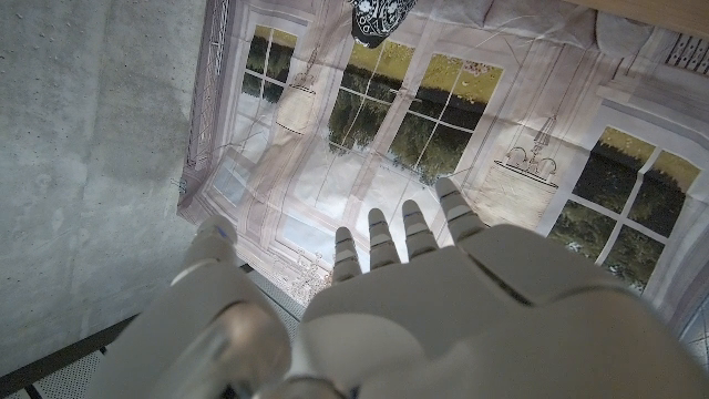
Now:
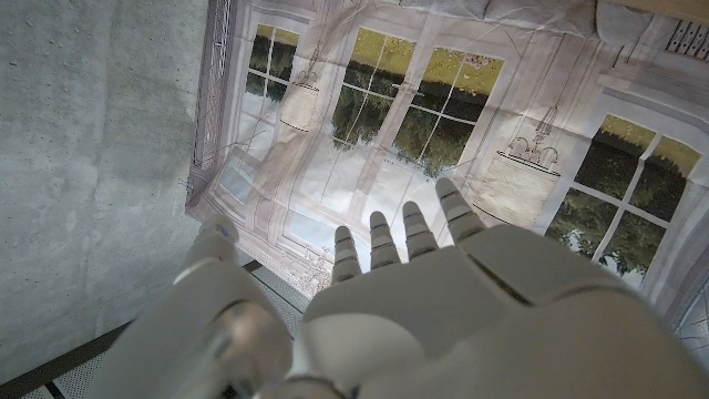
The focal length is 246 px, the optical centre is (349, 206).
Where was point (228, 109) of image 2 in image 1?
[224, 109]
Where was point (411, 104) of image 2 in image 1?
[408, 110]
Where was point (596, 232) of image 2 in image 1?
[594, 245]
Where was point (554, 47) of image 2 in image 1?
[553, 56]
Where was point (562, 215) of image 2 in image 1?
[559, 228]
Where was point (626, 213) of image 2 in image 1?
[624, 227]
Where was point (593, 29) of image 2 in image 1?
[593, 40]
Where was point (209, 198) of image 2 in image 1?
[202, 200]
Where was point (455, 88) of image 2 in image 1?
[453, 95]
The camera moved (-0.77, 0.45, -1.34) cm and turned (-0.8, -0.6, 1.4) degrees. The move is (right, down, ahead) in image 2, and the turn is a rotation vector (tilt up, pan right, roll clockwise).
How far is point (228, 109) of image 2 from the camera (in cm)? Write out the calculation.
Match in image 1: (224, 109)
Lens distortion: small, but non-square pixels can throw off triangulation
Depth by eye: about 85.2 cm
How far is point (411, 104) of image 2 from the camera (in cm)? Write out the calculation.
Match in image 1: (408, 110)
Lens distortion: small, but non-square pixels can throw off triangulation
Depth by eye: about 56.7 cm
